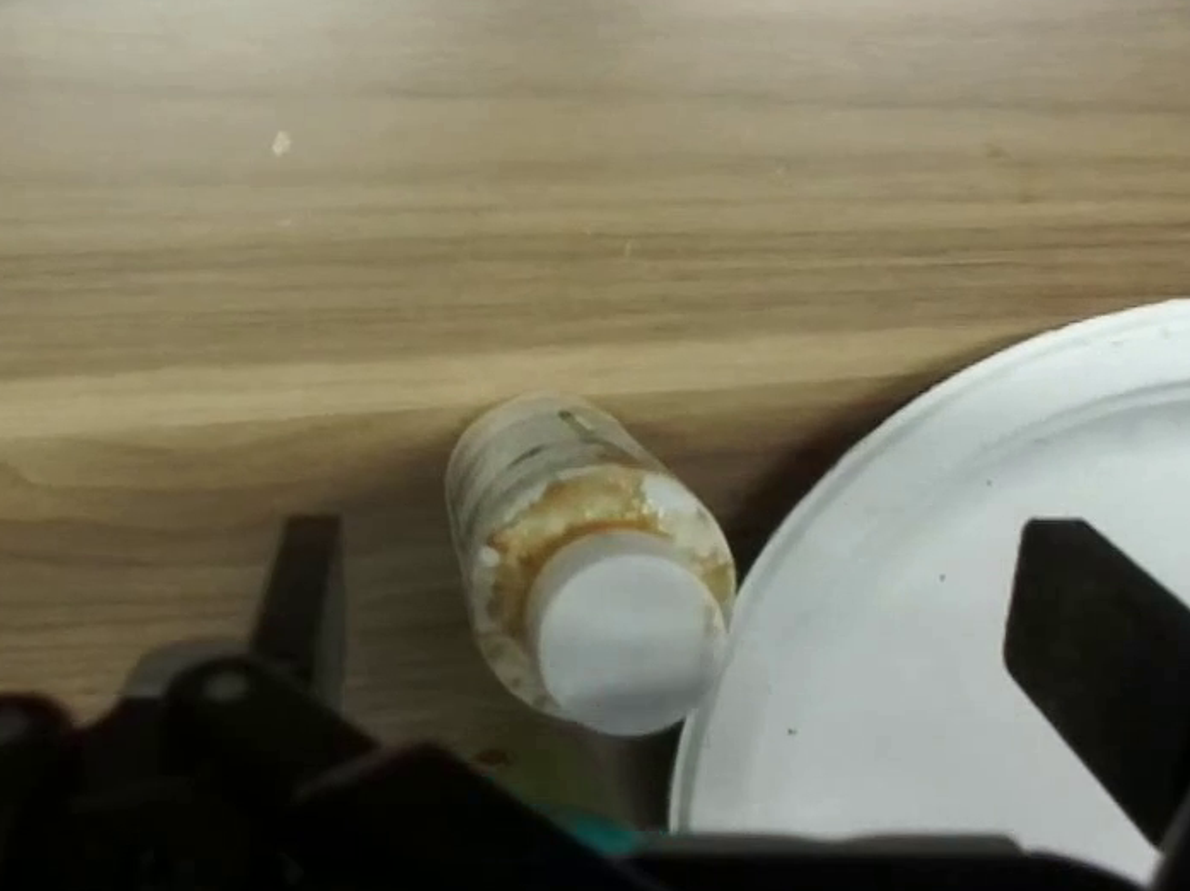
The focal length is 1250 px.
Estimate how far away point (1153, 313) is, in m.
0.24
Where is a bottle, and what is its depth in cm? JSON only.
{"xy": [596, 562], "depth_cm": 17.0}
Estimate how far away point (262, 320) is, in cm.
25.8
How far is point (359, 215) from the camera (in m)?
0.26
